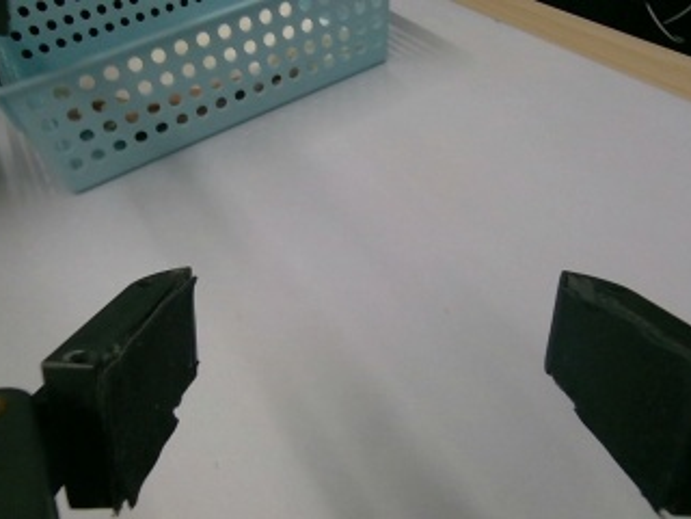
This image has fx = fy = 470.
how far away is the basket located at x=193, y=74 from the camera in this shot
303 mm

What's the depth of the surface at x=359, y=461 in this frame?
188 mm

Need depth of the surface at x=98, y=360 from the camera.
61 mm

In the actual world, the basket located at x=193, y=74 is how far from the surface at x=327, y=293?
176 mm

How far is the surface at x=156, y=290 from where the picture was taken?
81 mm

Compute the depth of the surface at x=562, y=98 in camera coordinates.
343 mm

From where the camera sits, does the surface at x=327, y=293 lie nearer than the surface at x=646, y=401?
no

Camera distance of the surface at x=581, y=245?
254 mm

